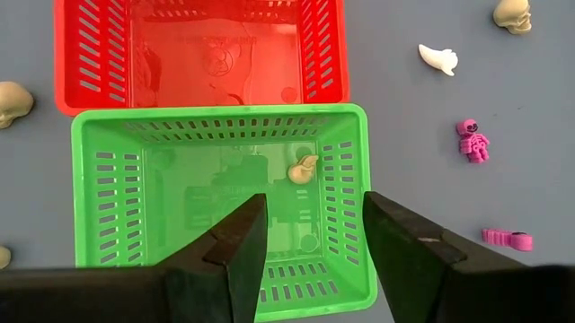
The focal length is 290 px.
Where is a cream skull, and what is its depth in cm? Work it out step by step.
Position in the image: (302, 169)
Opposite edges: (291, 180), (318, 160)
Span in pixels = sqrt((318 - 291)^2 + (180 - 160)^2) = 34 px
Physical span ≈ 2.3 cm
Distance from the camera = focal length * physical span / span in pixels = 290 * 2.3 / 34 = 19.6 cm
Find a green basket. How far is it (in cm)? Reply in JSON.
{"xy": [220, 206], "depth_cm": 20.5}
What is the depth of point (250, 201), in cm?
9.5
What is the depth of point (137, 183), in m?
0.191
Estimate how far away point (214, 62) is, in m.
0.211
